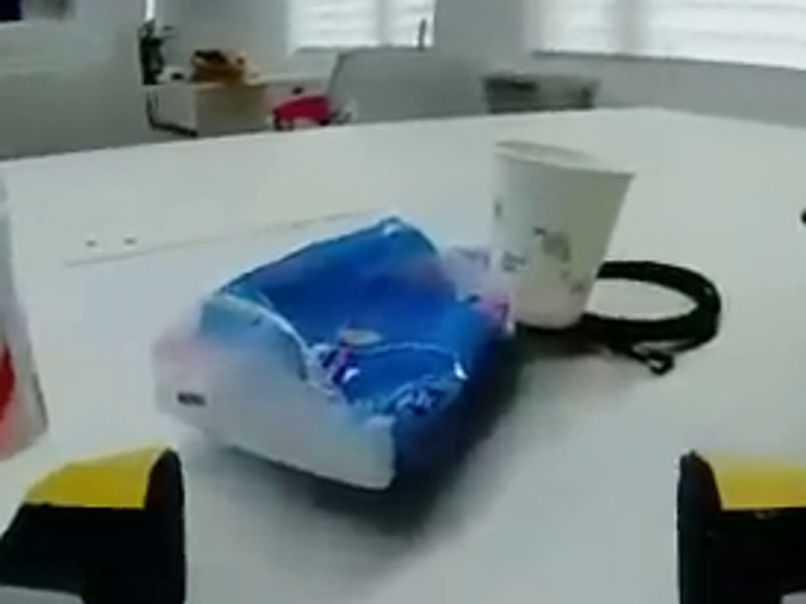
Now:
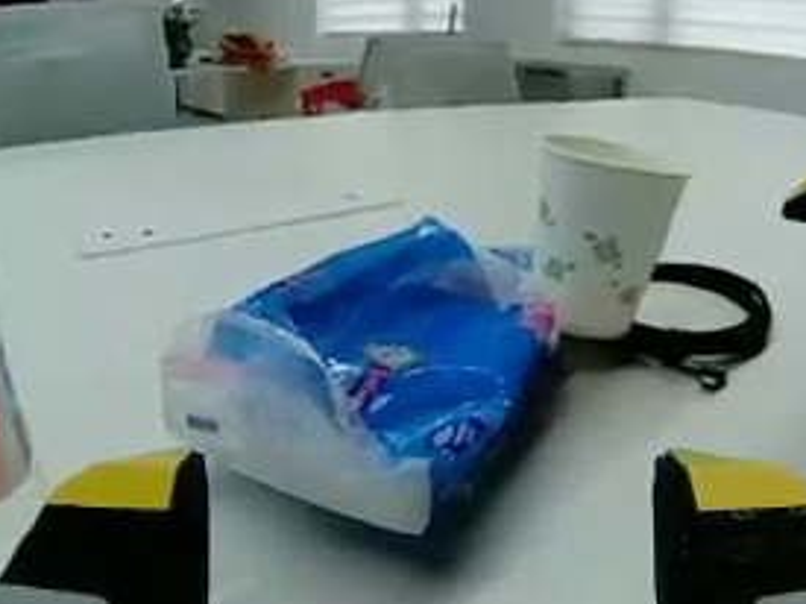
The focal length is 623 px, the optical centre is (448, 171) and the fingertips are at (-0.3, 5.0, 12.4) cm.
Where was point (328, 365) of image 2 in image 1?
[304, 341]
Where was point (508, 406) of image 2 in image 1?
[463, 378]
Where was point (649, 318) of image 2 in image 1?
[599, 308]
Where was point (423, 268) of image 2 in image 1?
[388, 262]
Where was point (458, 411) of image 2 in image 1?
[418, 382]
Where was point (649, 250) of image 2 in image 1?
[597, 244]
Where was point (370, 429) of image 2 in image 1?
[342, 395]
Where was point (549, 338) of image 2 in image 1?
[505, 324]
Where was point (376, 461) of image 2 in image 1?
[346, 424]
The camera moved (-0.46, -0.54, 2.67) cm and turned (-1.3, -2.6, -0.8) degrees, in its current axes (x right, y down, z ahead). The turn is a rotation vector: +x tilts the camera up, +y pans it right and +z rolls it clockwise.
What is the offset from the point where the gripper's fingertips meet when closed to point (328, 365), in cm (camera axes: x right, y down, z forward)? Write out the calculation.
Match in image 1: (304, 341)
Lens distortion: small
With the camera's turn undone = (304, 341) rotated by (1.3, 2.6, 0.8) degrees = (332, 323)
Shift in y = 323 - 365 = -42 px
Pixels from centre = 323 - 171 = 152 px
Depth = (focal length * move down - pixels from centre * move ahead) / shift = (623 * (-0.54) - 152 * 2.67) / (-42) = (-336.42 - 405.84) / (-42) = -742.26 / (-42) = 17.7 cm
Right of the camera ~ -3.6 cm
Down from the camera ~ 5.8 cm
Offset = (right, down, depth) - fingertips = (-3.6, 5.8, 17.7) - (-0.3, 5.0, 12.4) = (-3.3, 0.8, 5.3) cm
Between the fingers? no
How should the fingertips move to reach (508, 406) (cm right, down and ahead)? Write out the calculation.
Match in image 1: (463, 378)
Lens distortion: too large to triangulate
Depth by eye ~ 18.7 cm
Right of the camera ~ 1.9 cm
Down from the camera ~ 7.4 cm
Offset = (right, down, depth) - fingertips = (1.9, 7.4, 18.7) - (-0.3, 5.0, 12.4) = (2.2, 2.4, 6.3) cm
Between the fingers? no
